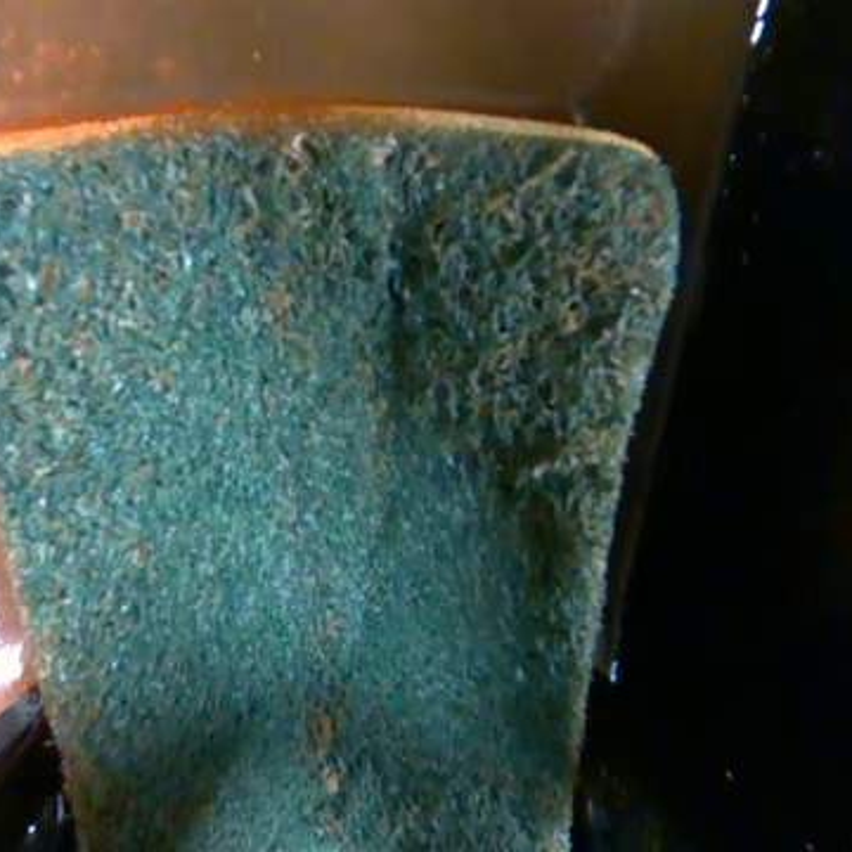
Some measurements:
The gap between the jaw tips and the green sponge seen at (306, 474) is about 3.7 cm.
